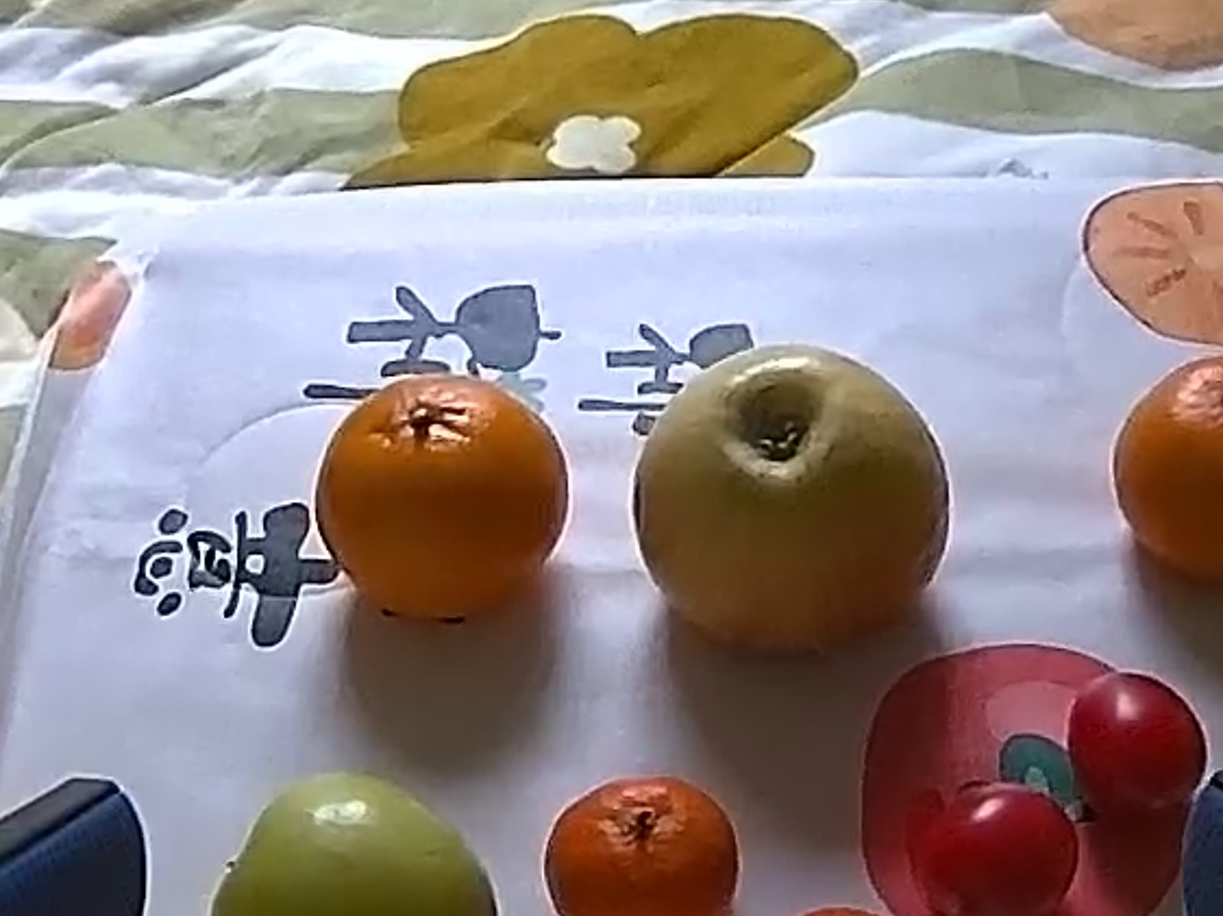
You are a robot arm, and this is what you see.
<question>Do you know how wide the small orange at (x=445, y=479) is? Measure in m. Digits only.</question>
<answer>0.060</answer>
